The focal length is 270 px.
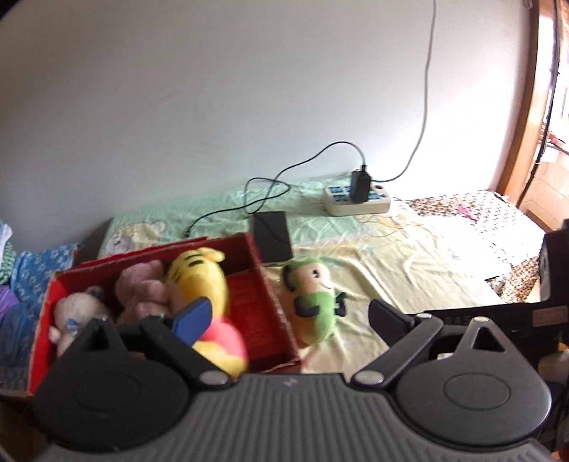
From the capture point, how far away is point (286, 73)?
1.788ft

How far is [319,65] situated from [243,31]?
0.680 feet

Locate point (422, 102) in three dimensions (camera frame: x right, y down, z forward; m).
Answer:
(0.414, -0.435, 0.705)

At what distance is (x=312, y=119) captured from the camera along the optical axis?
0.642 metres

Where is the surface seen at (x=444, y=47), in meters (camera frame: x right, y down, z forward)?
(0.490, -0.618, 0.592)

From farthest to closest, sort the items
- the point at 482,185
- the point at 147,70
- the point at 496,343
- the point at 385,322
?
1. the point at 482,185
2. the point at 147,70
3. the point at 385,322
4. the point at 496,343

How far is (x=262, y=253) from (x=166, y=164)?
34.1cm

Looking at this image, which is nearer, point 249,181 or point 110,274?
point 110,274

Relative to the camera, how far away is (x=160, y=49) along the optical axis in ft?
1.348

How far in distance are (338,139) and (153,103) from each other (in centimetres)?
49.2

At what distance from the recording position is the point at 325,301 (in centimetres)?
34.3

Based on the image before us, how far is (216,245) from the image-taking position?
328 millimetres

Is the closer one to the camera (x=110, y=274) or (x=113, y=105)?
(x=110, y=274)

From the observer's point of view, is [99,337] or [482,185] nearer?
[99,337]

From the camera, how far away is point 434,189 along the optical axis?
958mm

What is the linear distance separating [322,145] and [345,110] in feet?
0.390

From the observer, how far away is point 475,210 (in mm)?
917

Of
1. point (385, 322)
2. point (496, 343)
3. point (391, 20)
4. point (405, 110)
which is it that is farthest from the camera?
point (405, 110)

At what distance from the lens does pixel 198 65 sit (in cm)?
46.7

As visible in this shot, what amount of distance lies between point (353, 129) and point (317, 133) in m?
0.114

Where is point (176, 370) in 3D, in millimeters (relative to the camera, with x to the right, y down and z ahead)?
(-34, 39, 65)

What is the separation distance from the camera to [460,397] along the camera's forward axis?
0.046 metres

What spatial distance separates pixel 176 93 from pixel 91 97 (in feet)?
0.690
